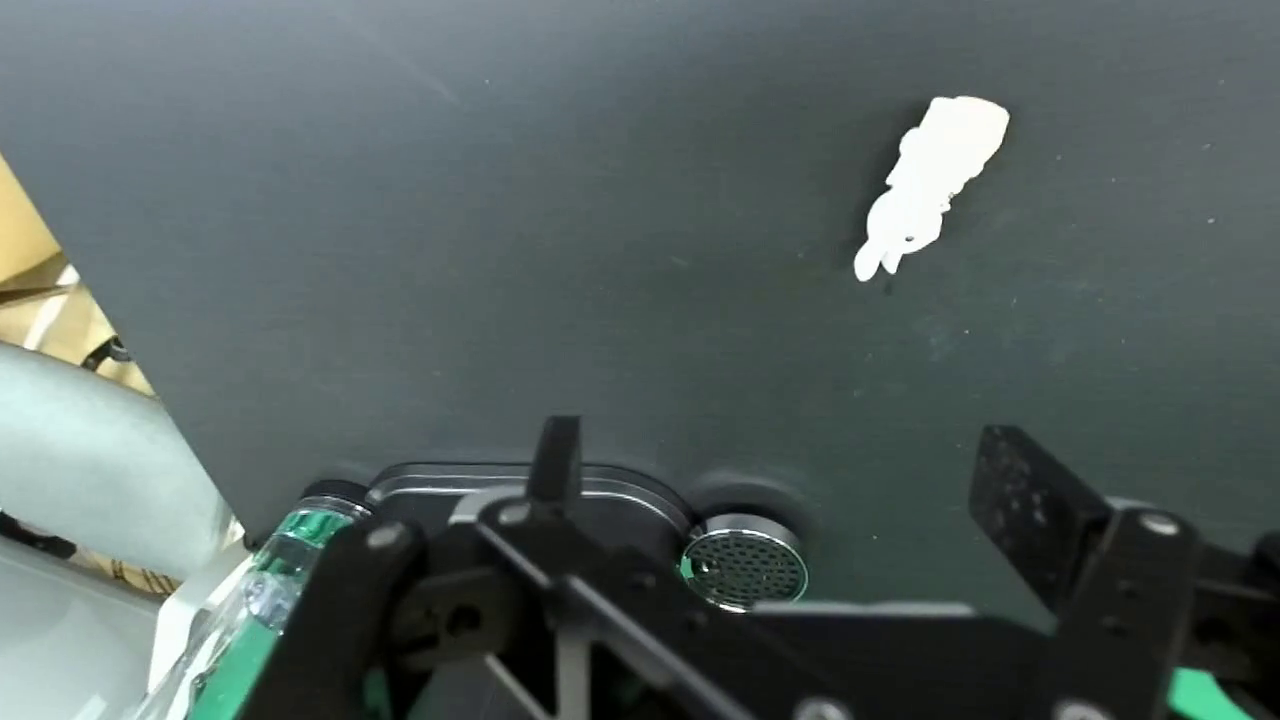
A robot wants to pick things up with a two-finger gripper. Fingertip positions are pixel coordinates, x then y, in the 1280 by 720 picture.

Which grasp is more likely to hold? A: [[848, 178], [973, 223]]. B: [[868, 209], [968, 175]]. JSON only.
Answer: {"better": "A", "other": "too_narrow"}

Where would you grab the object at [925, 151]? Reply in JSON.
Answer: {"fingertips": [[840, 174], [980, 228]]}

